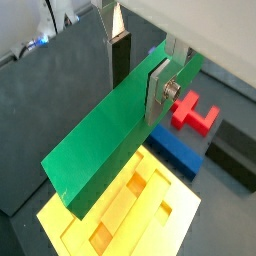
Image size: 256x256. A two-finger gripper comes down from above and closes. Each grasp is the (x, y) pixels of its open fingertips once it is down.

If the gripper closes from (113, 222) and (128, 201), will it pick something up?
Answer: No

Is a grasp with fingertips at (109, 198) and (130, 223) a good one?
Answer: Yes

